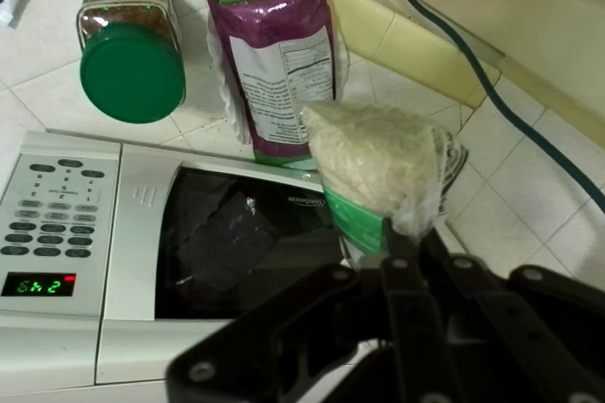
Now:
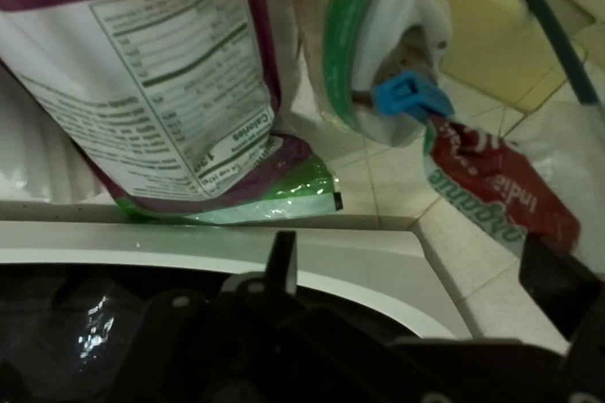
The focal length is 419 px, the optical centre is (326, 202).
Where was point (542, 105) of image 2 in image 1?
[482, 103]
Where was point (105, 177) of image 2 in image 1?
[254, 131]
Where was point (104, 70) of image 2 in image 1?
[276, 68]
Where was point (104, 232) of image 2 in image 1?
[248, 163]
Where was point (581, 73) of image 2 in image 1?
[481, 73]
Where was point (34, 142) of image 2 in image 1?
[232, 109]
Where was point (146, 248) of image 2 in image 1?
[268, 172]
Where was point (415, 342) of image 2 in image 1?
on the gripper
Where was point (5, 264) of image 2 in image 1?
[207, 173]
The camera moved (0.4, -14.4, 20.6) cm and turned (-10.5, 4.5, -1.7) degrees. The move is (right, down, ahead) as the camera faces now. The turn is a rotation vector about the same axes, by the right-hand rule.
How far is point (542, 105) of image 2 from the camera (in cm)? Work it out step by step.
Match in image 1: (482, 103)
Lens distortion: small
With the camera's turn undone = (482, 103) rotated by (10.5, -4.5, 1.7) degrees = (458, 26)
Shift in x = 458 - 542 = -84 px
Pixels from centre = 458 - 326 = 132 px
Depth = (focal length · move right - pixels from centre · move ahead) / shift = (419 · 0.4 - 132 · 20.6) / (-84) = (167.6 - 2719.2) / (-84) = -2551.6 / (-84) = 30.4 cm
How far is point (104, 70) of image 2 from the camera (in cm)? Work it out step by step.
Match in image 1: (276, 68)
Lens distortion: small
With the camera's turn undone = (276, 68) rotated by (10.5, -4.5, 1.7) degrees = (242, -28)
Shift in x = 242 - 104 = 138 px
Pixels from centre = 242 - 326 = -84 px
Depth = (focal length · move right - pixels from centre · move ahead) / shift = (419 · 0.4 - (-84) · 20.6) / 138 = (167.6 - (-1730.4)) / 138 = 1898 / 138 = 13.8 cm
